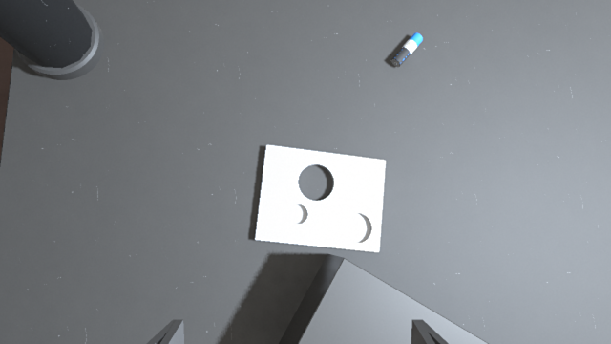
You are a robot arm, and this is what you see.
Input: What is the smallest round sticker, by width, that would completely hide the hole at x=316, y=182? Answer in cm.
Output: 4.4
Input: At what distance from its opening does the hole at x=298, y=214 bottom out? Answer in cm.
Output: 0.8
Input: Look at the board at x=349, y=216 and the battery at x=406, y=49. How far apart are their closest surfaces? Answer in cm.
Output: 12.6
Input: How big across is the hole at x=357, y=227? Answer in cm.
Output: 3.6
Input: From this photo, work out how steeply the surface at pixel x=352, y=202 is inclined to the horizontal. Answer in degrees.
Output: 0
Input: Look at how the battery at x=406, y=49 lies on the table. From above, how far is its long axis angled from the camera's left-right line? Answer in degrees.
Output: 50
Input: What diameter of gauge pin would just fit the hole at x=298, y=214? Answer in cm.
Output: 2.3
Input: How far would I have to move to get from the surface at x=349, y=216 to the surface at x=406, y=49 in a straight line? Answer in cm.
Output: 22.7
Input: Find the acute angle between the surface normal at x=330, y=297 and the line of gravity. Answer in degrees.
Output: 1
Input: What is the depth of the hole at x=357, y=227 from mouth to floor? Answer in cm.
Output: 0.8
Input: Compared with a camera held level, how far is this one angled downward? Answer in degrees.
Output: 78
